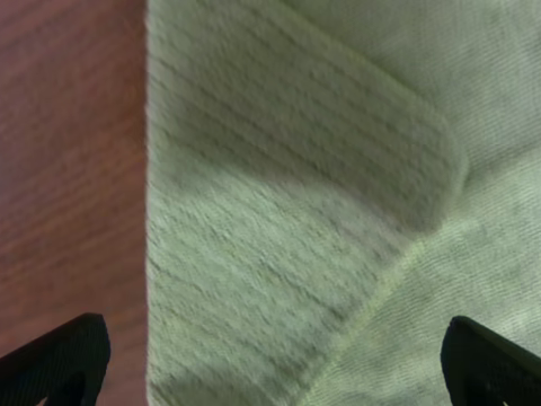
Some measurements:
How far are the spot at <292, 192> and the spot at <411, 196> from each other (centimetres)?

~5.1 cm

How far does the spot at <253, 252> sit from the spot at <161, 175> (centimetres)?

~5.6 cm

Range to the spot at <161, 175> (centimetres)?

~17.2 cm

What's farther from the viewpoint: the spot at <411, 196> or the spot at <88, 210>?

the spot at <88, 210>

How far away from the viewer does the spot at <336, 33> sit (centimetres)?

~15.3 cm

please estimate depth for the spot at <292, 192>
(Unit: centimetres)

~16.2 cm

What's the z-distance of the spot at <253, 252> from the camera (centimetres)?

~16.7 cm

